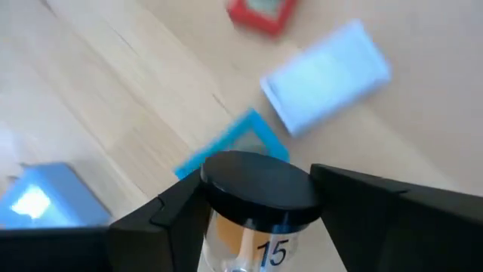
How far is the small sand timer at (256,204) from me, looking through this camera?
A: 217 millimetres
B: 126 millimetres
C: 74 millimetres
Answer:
C
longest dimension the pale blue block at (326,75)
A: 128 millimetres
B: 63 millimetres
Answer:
B
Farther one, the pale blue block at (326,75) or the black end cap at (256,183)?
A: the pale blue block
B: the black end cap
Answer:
A
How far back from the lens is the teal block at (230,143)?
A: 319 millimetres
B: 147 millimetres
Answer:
B
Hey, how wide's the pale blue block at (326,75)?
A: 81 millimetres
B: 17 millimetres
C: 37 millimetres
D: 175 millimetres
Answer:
C
